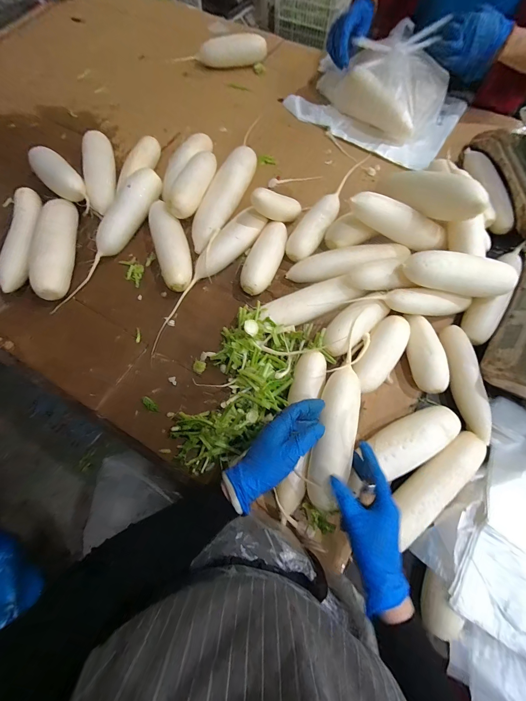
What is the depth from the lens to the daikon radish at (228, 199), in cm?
63.9
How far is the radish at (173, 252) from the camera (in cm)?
58.9
